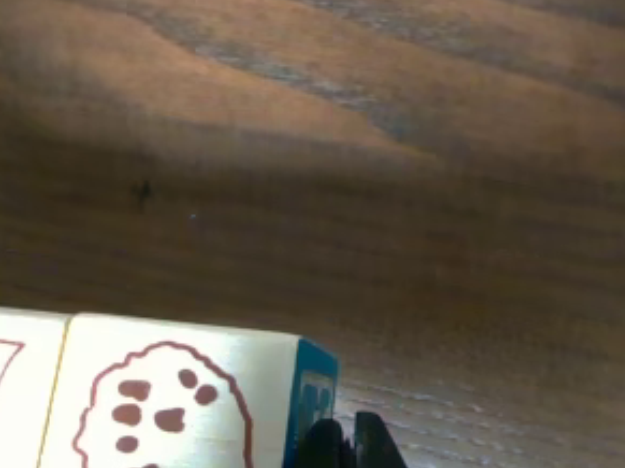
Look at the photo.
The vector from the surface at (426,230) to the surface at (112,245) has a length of 6.7 centimetres.
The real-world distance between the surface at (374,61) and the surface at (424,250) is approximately 4.0 centimetres.
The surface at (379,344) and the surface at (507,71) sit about 6.1 centimetres from each other.
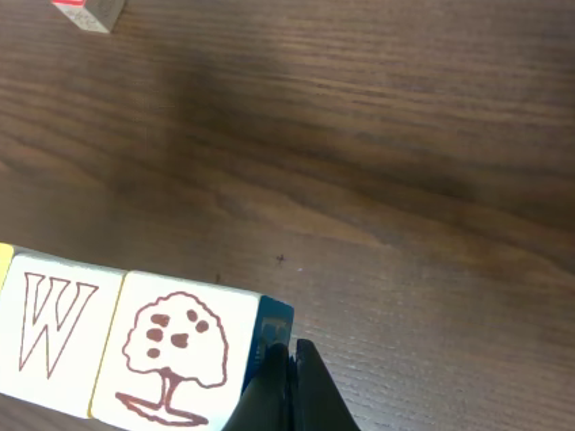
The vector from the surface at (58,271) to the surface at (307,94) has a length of 19.6 centimetres.
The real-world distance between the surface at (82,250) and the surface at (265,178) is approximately 12.7 centimetres.
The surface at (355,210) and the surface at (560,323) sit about 10.8 centimetres from each other.
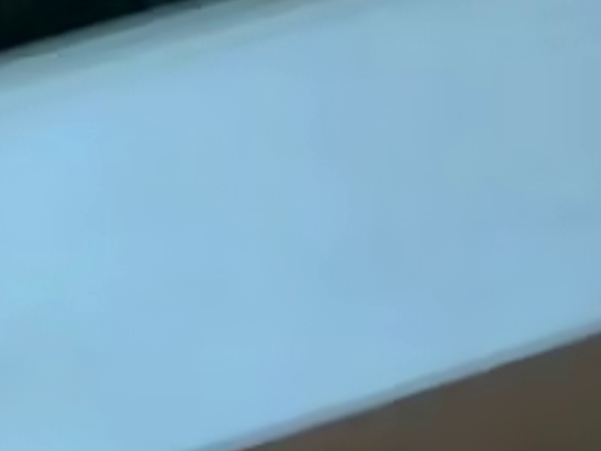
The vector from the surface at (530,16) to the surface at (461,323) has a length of 27.3 centimetres.
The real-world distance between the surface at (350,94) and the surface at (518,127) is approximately 15.1 centimetres.
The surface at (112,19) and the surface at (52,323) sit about 25.1 centimetres from each other.
